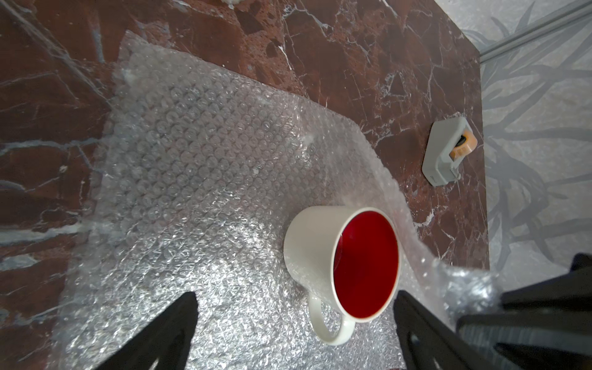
lateral offset of the bubble wrap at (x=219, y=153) from the gripper fingers? Tell me briefly. -> Close to 7.0 cm to the left.
Which one, up or down in the camera frame, makes the tool point straight at the bubble wrap? Tell me briefly. -> Up, in the camera frame.
If I wanted my jaws lined up with the mug, how far would I slide sideways? Tell me briefly. -> About 5.5 cm to the right, I think.
Distance from the jaw tips to the mug along the approach axis? Tell me briefly. -> Close to 11.1 cm.
